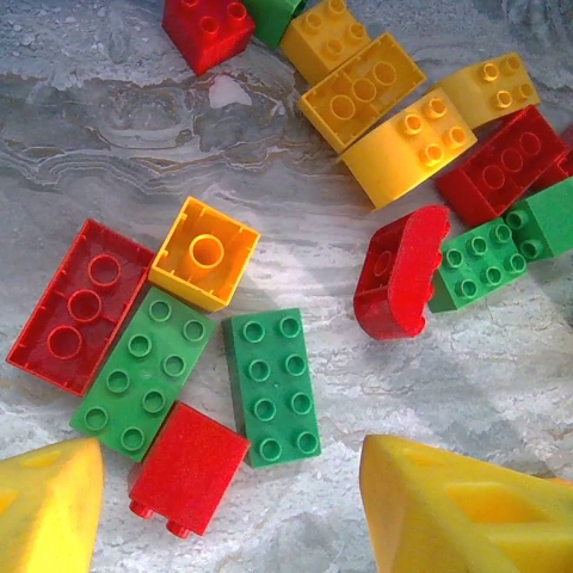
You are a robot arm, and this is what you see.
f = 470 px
Which side border of the image, right or left, has more space between it and the long red brick @ column 80, row 306? Answer: right
If a plate must go to the right of both the green six-stud brick @ column 273, row 384 and the long red brick @ column 80, row 306 in the image, which one must it go beside, the green six-stud brick @ column 273, row 384 or the long red brick @ column 80, row 306? Answer: the green six-stud brick
If your eyes travel up the frame, which of the long red brick @ column 80, row 306 or the small red block @ column 188, row 467 is the final one they meet? Answer: the long red brick
Does a tool sliding straight from the green six-stud brick @ column 273, row 384 to the green eight-stud brick @ column 143, row 374 move toward the image's left edge? Answer: yes
